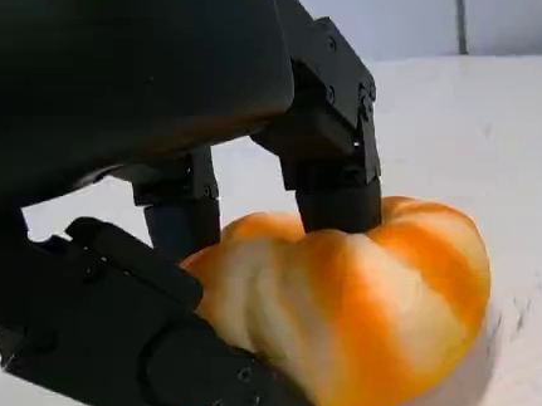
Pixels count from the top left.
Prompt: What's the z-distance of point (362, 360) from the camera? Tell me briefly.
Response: Close to 11.9 cm.

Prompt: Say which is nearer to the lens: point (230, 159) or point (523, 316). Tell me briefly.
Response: I'd say point (523, 316).

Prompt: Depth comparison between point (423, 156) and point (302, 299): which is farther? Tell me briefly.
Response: Point (423, 156) lies farther out.

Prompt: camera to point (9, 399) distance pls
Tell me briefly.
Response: Its depth is about 19.8 cm.

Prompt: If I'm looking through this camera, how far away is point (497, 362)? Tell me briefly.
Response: Roughly 15.7 cm from the viewpoint.

